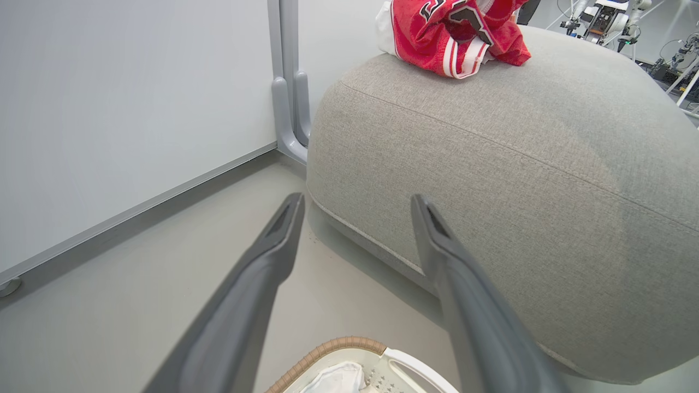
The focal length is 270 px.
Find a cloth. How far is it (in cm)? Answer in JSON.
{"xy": [443, 34], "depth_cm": 32.6}
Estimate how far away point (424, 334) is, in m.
0.439
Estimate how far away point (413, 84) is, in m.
0.346
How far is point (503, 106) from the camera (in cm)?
30.8
